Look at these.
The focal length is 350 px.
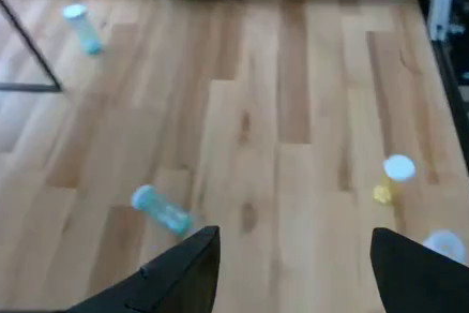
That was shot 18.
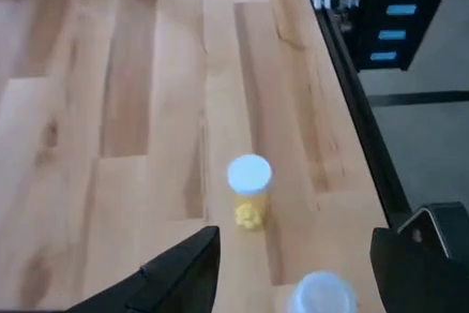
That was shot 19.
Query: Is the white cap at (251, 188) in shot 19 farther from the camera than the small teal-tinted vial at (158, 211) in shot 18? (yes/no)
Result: No
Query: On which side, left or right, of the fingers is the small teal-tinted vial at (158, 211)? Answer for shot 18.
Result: Left
